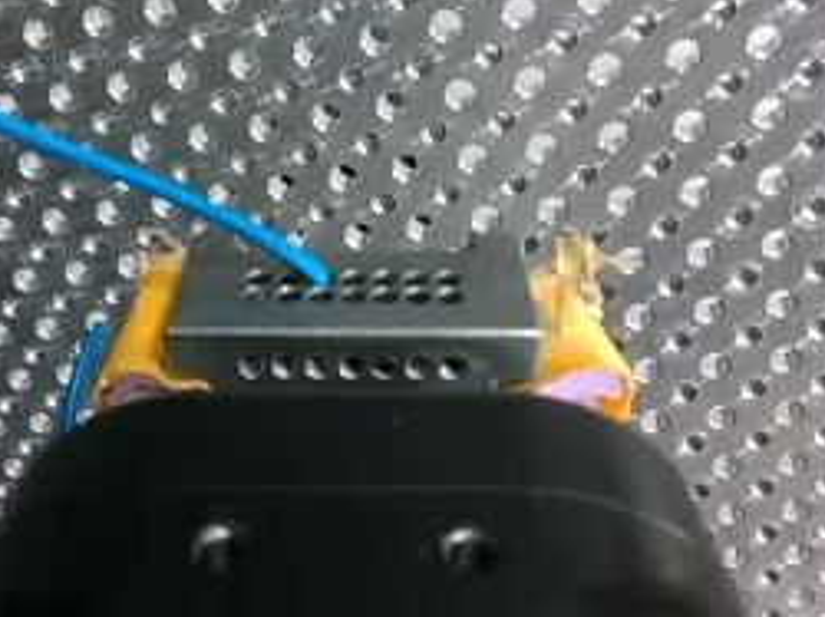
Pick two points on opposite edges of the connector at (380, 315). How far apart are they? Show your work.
Actual size ~ 4.5 cm
Opposite edges: (160, 315), (536, 315)
Size in the image = 536 - 160 = 376 px
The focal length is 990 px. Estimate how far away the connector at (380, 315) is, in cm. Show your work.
Depth = focal length * actual size / size in the image = 990 * 4.5 / 376 = 11.8 cm
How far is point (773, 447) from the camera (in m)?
0.32
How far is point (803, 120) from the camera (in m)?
0.27
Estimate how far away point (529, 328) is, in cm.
11.7
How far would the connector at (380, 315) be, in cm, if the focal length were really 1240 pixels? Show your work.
Depth = focal length * actual size / size in the image = 1240 * 4.5 / 376 = 14.8 cm
